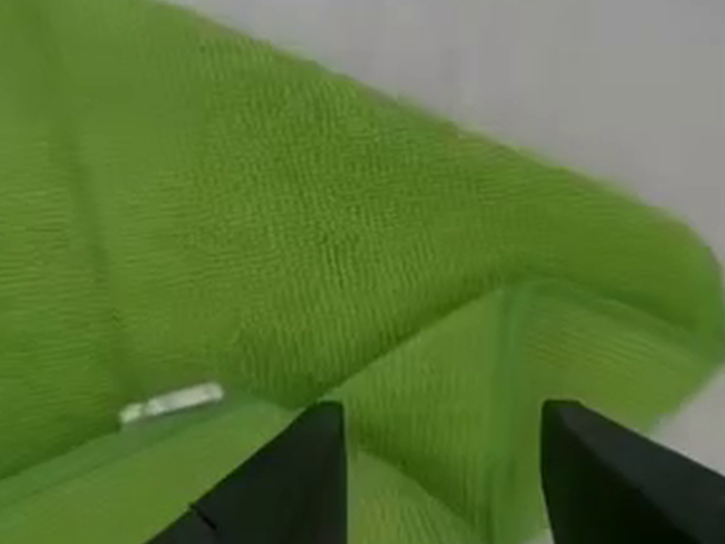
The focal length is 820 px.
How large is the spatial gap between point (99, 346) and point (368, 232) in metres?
0.06

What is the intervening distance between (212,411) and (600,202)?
0.337ft

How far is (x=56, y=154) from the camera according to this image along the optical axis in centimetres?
16.9

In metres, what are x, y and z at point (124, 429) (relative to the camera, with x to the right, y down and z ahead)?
(-0.051, 0.034, 0.173)

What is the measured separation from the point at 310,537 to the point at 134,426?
0.10 m

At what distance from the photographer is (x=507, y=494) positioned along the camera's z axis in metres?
0.18

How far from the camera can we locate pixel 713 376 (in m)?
0.21

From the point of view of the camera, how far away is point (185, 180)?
17.4 centimetres

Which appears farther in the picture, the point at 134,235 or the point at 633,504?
the point at 134,235

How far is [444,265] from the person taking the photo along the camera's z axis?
0.615 ft

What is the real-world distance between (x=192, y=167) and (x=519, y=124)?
0.08m

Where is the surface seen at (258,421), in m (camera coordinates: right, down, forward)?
(-0.022, 0.032, 0.171)

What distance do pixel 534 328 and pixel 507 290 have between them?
11 millimetres

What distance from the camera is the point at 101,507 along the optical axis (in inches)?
6.26

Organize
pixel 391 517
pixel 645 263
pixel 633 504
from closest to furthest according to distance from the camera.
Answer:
pixel 633 504 < pixel 391 517 < pixel 645 263

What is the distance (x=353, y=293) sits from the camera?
182 mm

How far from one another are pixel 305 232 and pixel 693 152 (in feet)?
0.33

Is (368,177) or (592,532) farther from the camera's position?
(368,177)

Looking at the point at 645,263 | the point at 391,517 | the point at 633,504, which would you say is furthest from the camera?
the point at 645,263

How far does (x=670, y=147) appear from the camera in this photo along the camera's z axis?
0.669 feet

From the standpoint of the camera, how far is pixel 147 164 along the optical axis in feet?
0.57

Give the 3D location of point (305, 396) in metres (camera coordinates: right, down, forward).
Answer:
(-0.013, 0.028, 0.180)

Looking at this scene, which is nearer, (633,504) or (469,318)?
(633,504)
